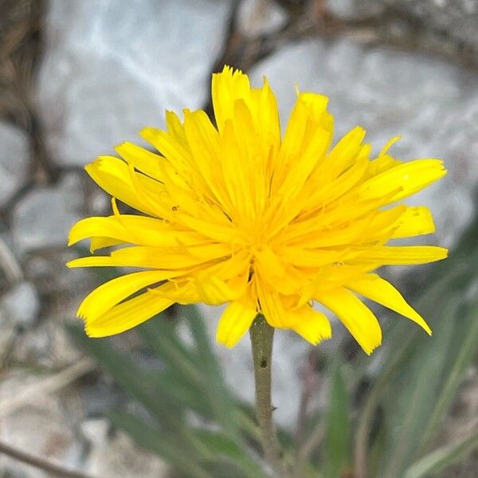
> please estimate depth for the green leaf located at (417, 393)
Roughly 0.150 m.
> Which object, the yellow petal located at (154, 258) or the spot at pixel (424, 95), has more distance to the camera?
The spot at pixel (424, 95).
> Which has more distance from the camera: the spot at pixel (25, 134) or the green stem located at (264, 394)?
The spot at pixel (25, 134).
